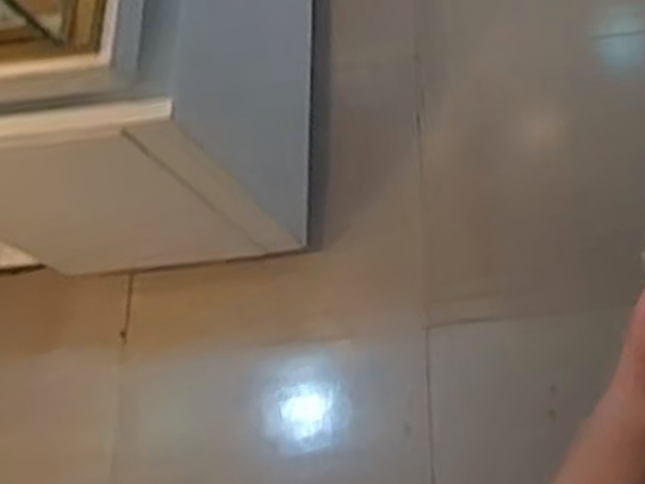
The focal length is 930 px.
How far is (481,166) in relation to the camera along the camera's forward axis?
1579mm

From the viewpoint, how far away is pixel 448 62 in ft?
5.228

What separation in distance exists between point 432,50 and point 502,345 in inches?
20.46

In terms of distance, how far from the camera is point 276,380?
1591 millimetres

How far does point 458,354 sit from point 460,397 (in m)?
0.063

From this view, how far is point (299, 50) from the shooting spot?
5.103 ft

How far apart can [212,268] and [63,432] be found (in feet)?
1.048

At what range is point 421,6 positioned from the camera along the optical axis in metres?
1.627

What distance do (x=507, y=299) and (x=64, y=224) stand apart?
70.1cm

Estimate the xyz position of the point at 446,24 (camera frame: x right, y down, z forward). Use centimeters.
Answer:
(21.6, -38.0, 160.4)

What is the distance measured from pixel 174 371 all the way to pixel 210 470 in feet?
0.541

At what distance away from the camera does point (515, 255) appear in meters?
1.604

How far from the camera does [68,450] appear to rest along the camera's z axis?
162.2 centimetres

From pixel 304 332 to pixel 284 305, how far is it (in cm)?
5.8

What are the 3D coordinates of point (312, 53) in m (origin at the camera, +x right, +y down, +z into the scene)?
(-0.012, -0.323, 1.615)

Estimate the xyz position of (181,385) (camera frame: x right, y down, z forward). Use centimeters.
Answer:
(-20.4, 22.0, 162.9)

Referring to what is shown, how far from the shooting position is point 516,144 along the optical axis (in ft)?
5.298

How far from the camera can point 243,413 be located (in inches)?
62.77
